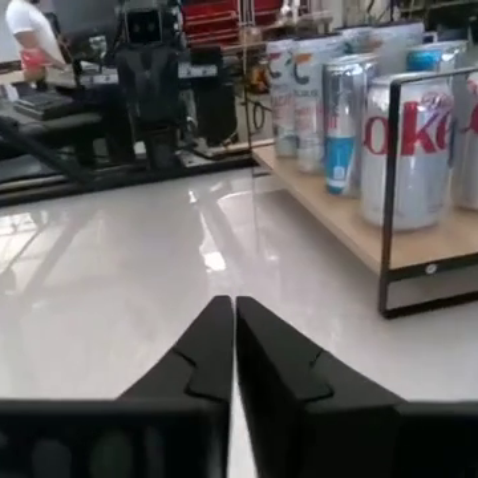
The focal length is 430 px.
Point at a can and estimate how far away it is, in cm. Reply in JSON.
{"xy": [352, 71], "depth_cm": 41.1}
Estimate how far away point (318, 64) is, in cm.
48.8
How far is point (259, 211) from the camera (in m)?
0.565
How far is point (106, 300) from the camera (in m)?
0.412
